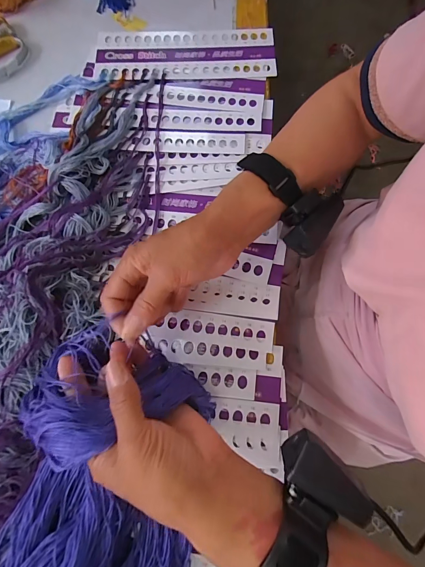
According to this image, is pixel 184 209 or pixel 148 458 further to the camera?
pixel 184 209

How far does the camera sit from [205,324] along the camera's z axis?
1.147ft

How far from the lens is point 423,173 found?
0.198 meters

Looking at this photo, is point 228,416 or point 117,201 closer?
point 228,416

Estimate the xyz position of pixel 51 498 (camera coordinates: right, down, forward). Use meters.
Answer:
(-0.130, 0.172, 0.312)

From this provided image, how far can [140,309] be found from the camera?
10.81 inches

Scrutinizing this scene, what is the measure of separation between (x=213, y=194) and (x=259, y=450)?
0.270 metres

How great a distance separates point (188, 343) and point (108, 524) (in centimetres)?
15.2

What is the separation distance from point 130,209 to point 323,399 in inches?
12.67

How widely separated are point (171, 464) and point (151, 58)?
0.463 metres

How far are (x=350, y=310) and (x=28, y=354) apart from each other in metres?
0.320

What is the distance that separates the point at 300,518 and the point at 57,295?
0.963ft

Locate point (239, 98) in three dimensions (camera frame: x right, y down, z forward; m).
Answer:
(0.037, -0.246, 0.382)

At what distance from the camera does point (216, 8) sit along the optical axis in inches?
16.28

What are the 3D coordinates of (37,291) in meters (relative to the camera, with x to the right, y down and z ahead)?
(-0.166, 0.001, 0.331)

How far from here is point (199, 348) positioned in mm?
346

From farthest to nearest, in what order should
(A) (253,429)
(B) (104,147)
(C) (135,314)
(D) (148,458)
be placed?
1. (B) (104,147)
2. (A) (253,429)
3. (C) (135,314)
4. (D) (148,458)

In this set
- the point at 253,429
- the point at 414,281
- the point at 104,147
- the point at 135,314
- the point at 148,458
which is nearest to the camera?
the point at 414,281

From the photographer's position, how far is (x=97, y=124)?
38.5 cm

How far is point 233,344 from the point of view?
34.3 cm

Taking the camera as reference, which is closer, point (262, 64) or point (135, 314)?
point (135, 314)

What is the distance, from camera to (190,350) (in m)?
0.347

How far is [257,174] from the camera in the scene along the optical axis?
0.280m
